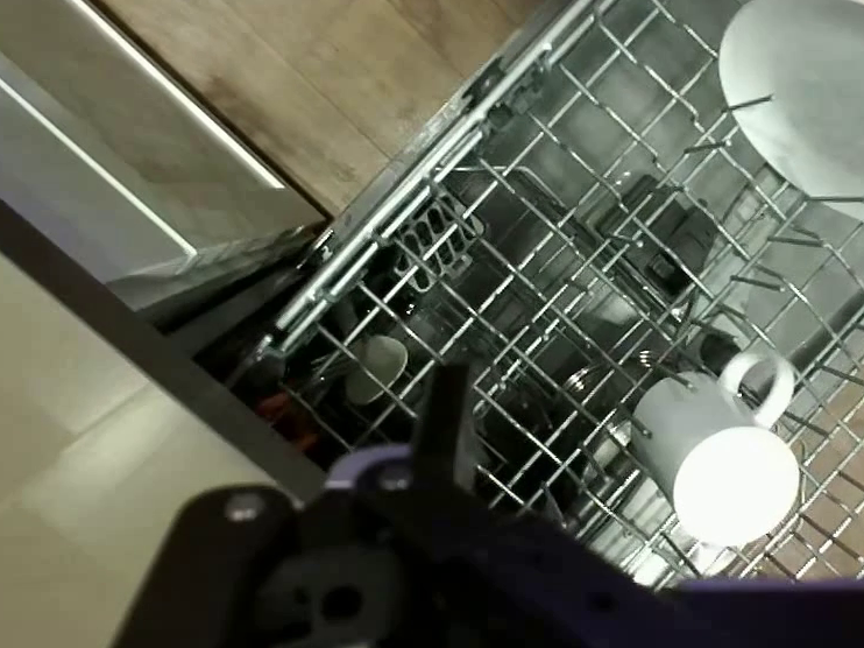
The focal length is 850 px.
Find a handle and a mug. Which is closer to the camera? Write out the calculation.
Handle: at (743, 360), depth ≈ 58.7 cm
Mug: at (716, 459), depth ≈ 52.0 cm
Compare the depths: 52.0 < 58.7
Closer to the camera: mug
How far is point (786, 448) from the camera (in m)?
0.527
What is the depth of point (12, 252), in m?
0.275
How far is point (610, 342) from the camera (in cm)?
67.6
